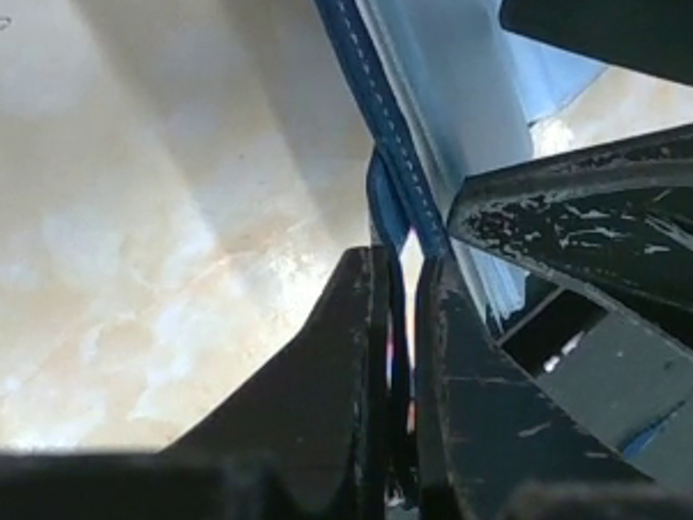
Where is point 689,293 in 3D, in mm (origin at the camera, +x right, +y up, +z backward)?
(60, -6, -171)

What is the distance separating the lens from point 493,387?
9.3cm

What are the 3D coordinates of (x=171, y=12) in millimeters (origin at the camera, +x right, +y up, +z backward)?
(-33, 48, -189)

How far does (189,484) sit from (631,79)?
26.4cm

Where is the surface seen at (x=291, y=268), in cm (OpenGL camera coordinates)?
(-1.2, -0.1, -23.1)

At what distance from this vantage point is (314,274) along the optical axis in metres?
0.236

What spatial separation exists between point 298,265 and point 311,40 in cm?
5.3

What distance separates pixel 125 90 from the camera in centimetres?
19.1

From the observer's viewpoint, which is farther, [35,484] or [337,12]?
[337,12]

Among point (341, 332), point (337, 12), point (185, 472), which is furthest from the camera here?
point (337, 12)

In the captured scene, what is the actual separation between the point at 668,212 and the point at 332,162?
0.289 ft

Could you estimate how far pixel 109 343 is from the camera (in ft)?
0.693

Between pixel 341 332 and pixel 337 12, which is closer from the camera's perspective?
pixel 341 332

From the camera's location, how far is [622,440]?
0.341 metres

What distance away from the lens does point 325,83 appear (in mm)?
217

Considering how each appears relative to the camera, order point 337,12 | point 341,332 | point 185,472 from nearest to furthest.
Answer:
point 185,472, point 341,332, point 337,12

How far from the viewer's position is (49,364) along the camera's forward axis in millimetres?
205

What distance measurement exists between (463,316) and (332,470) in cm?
4.3

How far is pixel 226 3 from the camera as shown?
195 millimetres

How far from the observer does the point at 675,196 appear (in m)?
0.157

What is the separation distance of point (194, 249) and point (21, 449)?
0.055 m

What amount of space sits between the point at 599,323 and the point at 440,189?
153mm

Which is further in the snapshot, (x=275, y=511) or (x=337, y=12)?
(x=337, y=12)
